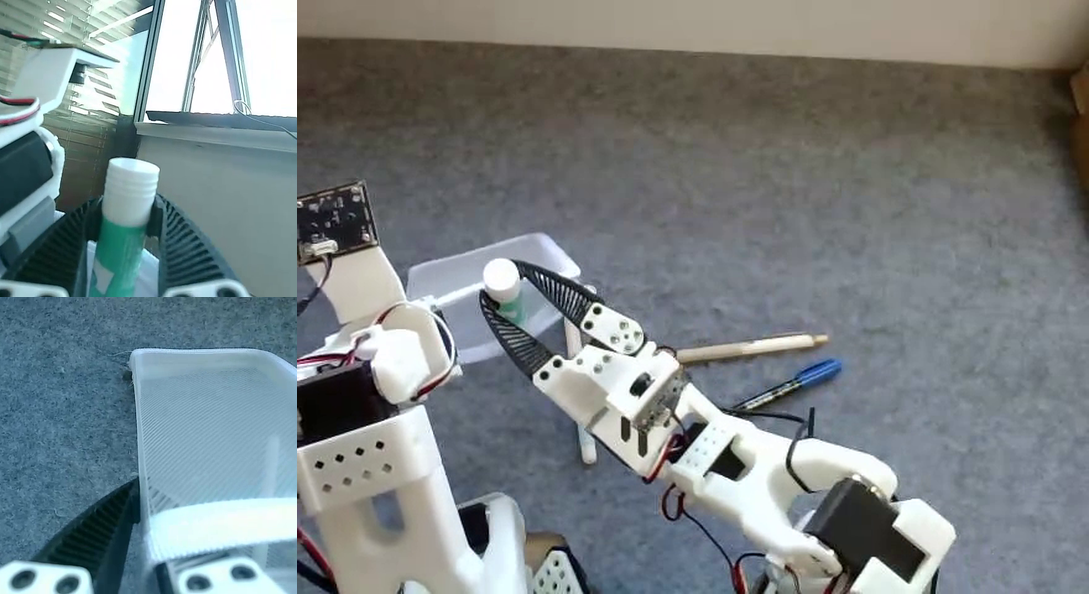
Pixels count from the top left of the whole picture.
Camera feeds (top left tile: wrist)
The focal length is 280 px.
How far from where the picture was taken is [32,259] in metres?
0.083

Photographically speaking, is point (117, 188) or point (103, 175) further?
point (103, 175)

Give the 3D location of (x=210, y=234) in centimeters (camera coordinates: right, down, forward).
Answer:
(12.1, 16.8, 55.0)

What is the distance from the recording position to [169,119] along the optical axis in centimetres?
61.9

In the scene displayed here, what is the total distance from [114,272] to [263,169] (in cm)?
42.1

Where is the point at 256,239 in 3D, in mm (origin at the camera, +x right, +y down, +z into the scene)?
(183, 153, 479)

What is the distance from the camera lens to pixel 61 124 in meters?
0.659

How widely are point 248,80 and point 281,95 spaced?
125mm

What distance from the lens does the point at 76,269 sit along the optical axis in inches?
3.26

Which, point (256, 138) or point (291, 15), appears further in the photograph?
point (291, 15)

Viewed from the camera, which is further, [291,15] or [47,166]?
[291,15]

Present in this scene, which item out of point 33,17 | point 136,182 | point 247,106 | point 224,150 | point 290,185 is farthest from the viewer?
point 247,106

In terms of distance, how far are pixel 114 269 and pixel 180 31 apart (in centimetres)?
83.5

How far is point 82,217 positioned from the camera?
0.354 feet

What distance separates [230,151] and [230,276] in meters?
0.469

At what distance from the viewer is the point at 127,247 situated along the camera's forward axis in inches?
4.45

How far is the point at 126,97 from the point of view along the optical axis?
2.453ft

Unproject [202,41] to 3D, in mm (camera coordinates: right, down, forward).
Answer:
(171, -339, 890)

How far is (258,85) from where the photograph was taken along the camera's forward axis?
959 mm

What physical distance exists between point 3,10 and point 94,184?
1.432 ft

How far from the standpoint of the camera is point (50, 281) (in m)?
0.077

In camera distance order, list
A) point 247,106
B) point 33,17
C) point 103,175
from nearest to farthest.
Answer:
point 33,17 < point 103,175 < point 247,106

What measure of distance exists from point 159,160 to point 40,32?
1.302 ft
